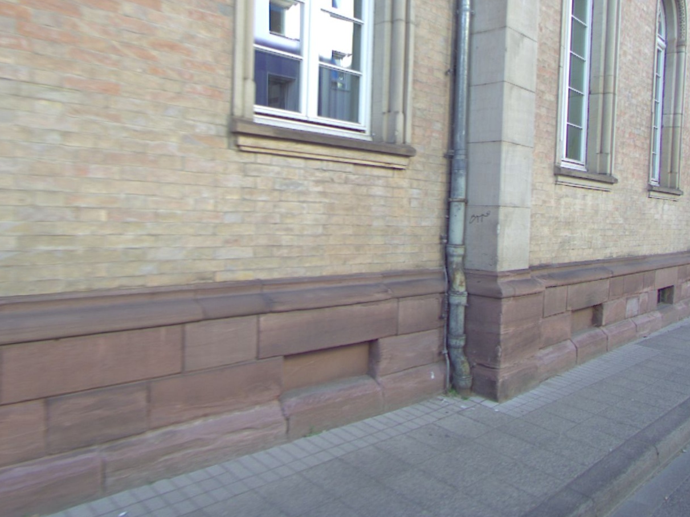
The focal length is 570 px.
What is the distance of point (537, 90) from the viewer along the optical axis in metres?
4.89

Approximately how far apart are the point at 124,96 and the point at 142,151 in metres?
0.27

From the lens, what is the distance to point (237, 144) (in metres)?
3.13

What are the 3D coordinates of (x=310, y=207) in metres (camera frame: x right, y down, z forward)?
(-0.22, -0.31, 3.56)

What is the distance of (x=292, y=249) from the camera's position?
3.46 m

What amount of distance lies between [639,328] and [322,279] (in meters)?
4.85

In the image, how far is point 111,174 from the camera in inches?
104

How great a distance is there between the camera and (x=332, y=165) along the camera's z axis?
3643 mm

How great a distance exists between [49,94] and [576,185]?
483 centimetres

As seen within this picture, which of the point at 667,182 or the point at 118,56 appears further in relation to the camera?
the point at 667,182

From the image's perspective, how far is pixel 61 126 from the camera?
2458 mm

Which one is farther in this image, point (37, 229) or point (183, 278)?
point (183, 278)

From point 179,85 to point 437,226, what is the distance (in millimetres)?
2404

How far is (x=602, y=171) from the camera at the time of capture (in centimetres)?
603

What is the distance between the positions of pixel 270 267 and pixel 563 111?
3.92 m

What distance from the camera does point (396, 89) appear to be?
13.4ft

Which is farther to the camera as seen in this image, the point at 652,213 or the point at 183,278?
the point at 652,213

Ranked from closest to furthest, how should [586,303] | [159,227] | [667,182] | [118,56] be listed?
[118,56]
[159,227]
[586,303]
[667,182]

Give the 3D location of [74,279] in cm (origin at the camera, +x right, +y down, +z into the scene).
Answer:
(-126, 10, 255)

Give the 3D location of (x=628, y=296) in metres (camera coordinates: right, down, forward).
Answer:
(3.17, 0.40, 6.76)

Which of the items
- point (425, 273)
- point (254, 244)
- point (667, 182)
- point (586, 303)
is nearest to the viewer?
point (254, 244)

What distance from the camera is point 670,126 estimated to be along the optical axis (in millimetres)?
8485

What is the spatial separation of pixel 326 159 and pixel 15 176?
1.85 meters
